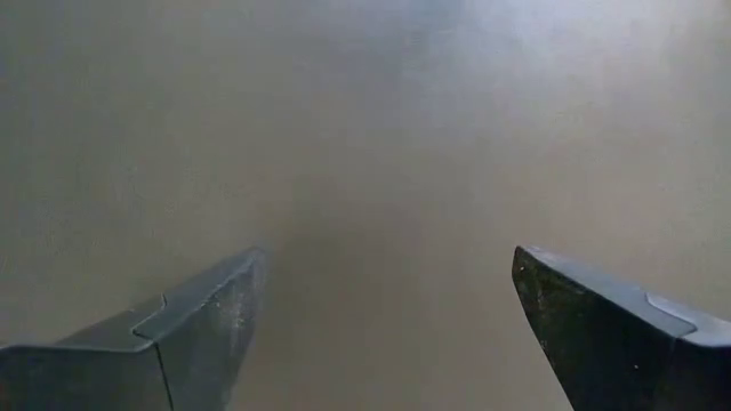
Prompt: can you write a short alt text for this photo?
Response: an open robot gripper in front of a plain, dull brownish-grey surface.

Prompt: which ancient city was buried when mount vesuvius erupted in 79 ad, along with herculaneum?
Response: it was pompeii.

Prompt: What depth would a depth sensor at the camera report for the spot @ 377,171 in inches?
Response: around 7.4 inches

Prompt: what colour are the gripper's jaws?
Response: they're black or very dark grey.

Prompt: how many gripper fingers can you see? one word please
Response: two

